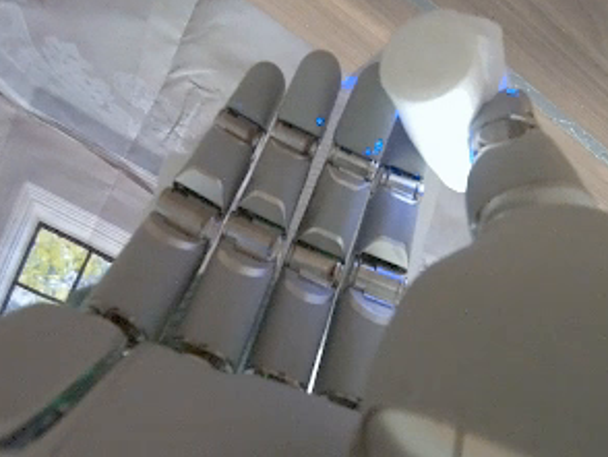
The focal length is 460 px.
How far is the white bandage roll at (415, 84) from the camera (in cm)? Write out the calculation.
Actual size ≈ 2.4 cm
Opposite edges: (379, 71), (478, 107)
Apparent size = sqrt((478 - 379)^2 + (107 - 71)^2) = 105 px
Distance = focal length * actual size / apparent size = 460 * 2.4 / 105 = 10.5 cm
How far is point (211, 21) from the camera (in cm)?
47.8
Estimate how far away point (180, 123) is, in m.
0.491
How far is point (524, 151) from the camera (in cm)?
9.1
